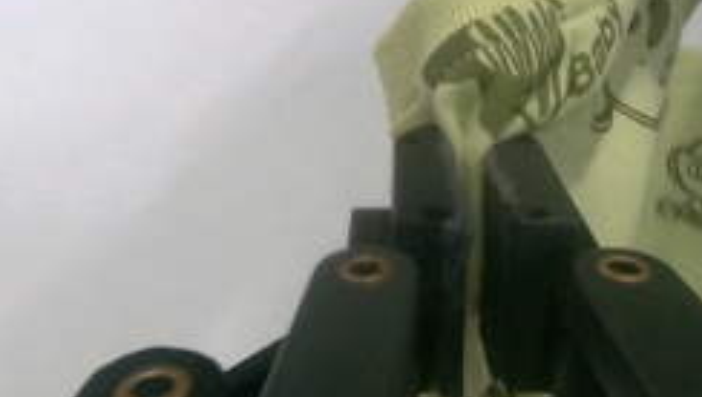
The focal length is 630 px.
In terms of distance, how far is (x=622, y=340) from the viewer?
0.206 feet

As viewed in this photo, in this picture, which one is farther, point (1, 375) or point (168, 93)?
point (168, 93)

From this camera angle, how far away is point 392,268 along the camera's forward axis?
8.0cm

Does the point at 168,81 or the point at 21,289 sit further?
the point at 168,81

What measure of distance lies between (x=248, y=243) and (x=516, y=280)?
7.30 inches

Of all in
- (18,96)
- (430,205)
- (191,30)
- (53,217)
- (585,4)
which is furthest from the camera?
(191,30)

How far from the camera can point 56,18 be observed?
1.031ft

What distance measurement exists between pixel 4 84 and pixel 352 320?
27.2cm

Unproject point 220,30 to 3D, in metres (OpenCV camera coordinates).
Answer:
(-0.063, -0.083, 0.322)

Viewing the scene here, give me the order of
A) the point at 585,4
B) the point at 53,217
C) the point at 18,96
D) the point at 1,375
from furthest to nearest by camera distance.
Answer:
the point at 18,96 > the point at 53,217 > the point at 1,375 > the point at 585,4

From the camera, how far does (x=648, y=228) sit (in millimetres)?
267

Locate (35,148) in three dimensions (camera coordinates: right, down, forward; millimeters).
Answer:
(-129, -20, 273)

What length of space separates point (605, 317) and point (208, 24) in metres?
0.293

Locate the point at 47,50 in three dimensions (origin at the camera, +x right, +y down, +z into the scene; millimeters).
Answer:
(-137, -67, 303)

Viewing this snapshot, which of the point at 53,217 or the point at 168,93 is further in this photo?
the point at 168,93

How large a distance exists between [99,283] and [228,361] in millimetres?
58

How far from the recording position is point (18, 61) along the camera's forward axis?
29.7 centimetres

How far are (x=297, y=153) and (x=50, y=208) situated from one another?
101 millimetres

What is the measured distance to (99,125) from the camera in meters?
0.283

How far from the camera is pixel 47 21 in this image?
0.312 m

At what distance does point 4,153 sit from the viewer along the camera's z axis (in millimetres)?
270

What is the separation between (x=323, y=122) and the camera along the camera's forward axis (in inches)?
11.71

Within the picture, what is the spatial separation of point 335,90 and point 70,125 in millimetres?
117
